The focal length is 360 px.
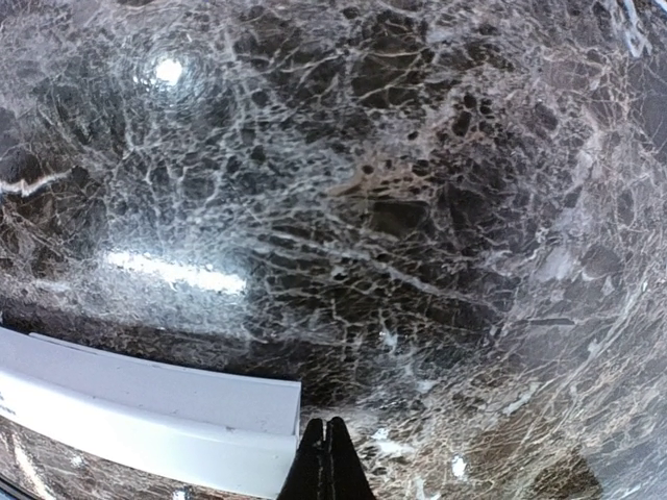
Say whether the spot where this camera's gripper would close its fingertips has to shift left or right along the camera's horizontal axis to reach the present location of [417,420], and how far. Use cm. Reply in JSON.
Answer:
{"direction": "right", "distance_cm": 3.0}

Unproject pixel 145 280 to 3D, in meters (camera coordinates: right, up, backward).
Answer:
(-0.049, -0.008, -0.089)

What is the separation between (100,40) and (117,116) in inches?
0.84

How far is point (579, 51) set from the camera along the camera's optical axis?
2.49 inches

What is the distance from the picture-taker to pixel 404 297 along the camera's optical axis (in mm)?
88

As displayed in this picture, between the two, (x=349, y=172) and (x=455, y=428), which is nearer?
(x=349, y=172)

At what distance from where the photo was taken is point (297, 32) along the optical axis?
0.067 metres

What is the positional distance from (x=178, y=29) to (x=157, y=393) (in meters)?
0.092

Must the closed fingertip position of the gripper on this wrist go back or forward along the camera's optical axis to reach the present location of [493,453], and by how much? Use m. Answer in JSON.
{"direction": "forward", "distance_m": 0.018}

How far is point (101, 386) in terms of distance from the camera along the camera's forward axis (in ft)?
0.271

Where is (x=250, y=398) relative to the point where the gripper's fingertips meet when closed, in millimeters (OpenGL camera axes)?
(-20, 12, 5)

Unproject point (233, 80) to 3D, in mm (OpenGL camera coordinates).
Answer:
(-20, 37, -71)

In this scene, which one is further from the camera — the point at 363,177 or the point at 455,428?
the point at 455,428

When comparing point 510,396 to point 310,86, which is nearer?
point 310,86

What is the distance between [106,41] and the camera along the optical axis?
6.7cm

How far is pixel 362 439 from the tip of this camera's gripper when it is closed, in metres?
0.022

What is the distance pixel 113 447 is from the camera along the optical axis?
0.257ft

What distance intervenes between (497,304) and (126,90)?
4.32 inches

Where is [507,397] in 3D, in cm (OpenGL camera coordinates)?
(6.0, -4.8, -10.0)

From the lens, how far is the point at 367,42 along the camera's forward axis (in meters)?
0.067

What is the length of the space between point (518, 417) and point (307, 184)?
0.106 m

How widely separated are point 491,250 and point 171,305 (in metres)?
0.086

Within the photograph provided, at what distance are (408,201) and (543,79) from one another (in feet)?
0.150

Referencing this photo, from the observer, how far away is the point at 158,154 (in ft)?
0.253

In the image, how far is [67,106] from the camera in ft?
0.237
